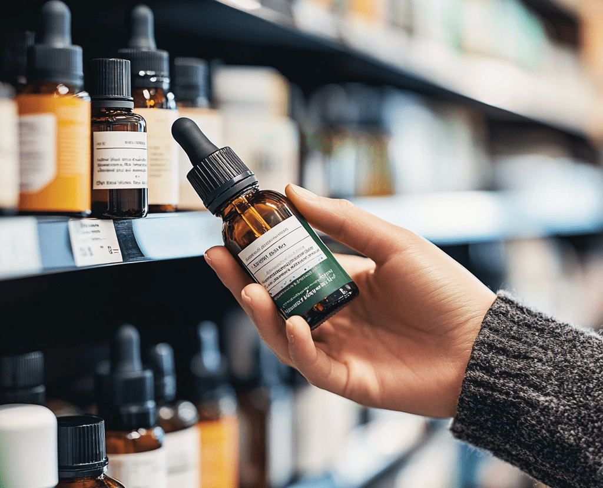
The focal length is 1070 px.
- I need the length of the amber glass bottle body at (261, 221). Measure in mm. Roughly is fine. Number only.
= 66
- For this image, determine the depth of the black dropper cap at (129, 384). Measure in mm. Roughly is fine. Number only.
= 500
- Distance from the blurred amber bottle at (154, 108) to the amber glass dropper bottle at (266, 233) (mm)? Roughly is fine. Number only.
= 85
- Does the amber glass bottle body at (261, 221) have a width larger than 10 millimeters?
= yes
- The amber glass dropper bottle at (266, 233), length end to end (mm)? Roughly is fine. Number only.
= 105
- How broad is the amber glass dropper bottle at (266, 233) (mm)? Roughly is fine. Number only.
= 33
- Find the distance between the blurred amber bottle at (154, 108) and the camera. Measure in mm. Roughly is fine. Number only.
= 481
